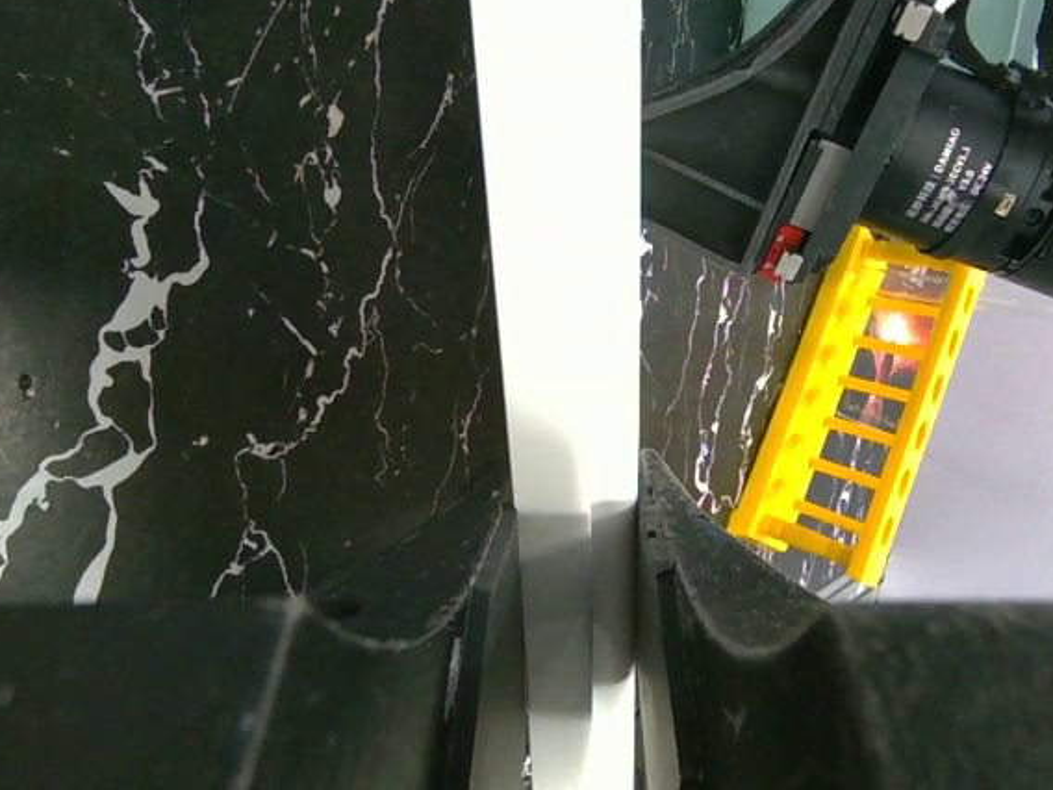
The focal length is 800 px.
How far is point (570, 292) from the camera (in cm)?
9.0
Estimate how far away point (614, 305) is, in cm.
9.1
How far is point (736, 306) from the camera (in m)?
0.47
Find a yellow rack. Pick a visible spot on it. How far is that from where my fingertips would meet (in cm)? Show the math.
Where the fingertips would meet: at (581, 448), depth ≈ 14.9 cm
Yellow rack: at (773, 503), depth ≈ 54.1 cm
Ahead = object depth - fingertip depth = 54.1 - 14.9 = 39.2 cm
Right of the fingertips ≈ 12.4 cm
Down from the fingertips ≈ 8.4 cm
Distance = sqrt(ahead^2 + right^2 + down^2) = sqrt(39.2^2 + 12.4^2 + 8.4^2) = 42.0 cm
